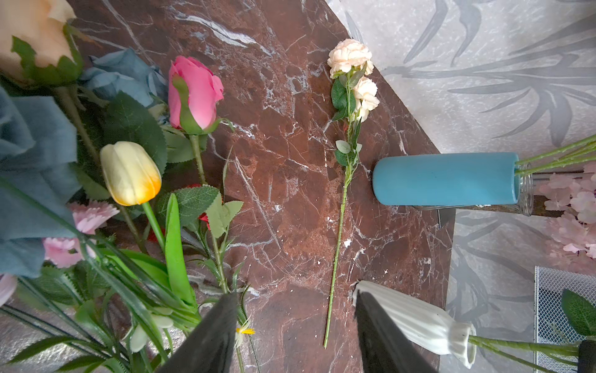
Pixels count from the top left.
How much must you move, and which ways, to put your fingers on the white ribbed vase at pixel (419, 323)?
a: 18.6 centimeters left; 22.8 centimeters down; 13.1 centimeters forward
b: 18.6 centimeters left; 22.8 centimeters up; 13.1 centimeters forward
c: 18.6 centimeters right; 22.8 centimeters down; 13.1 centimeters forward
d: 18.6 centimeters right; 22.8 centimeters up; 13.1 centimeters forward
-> c
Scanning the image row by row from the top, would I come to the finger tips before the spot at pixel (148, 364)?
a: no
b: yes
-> b
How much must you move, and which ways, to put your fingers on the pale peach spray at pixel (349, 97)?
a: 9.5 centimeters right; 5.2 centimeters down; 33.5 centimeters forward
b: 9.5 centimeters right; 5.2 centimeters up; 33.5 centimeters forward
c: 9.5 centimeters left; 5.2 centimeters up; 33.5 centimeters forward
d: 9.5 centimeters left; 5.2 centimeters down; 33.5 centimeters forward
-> b
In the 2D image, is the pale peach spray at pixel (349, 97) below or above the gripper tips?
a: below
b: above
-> b
